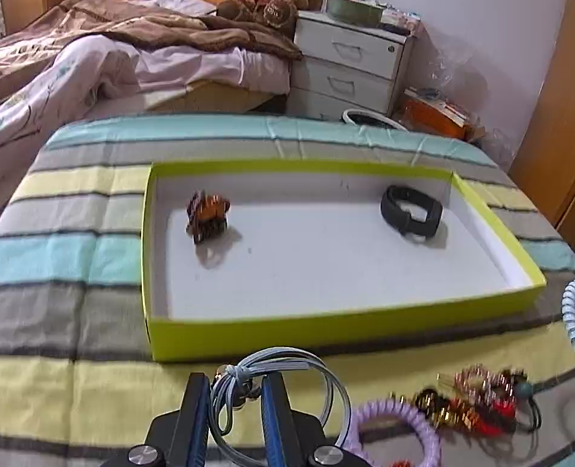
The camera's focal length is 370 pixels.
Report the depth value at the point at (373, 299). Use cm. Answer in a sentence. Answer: Measured from the camera, the point at (373, 299) is 23.2 cm away.
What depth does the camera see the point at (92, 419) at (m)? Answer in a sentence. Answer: From the lens, the point at (92, 419) is about 0.138 m away.
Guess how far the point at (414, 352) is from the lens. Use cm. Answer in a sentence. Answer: The point at (414, 352) is at a depth of 20.8 cm.
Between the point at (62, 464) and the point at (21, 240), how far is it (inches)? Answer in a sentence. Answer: As the crow flies, the point at (21, 240) to the point at (62, 464) is 6.6 in.
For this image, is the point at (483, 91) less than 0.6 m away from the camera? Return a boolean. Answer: false
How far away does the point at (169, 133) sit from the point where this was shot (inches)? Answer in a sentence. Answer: The range from the camera to the point at (169, 133) is 14.7 in.
